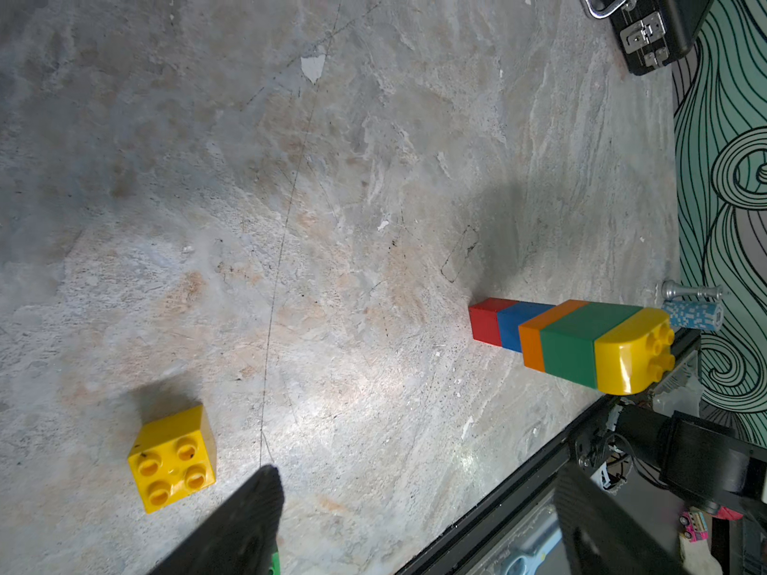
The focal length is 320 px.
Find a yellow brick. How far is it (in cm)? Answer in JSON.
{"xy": [172, 454], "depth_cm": 17.1}
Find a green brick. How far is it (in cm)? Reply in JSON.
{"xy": [569, 338], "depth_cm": 20.9}
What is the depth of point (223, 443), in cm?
21.7
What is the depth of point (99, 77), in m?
0.174
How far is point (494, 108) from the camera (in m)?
0.317
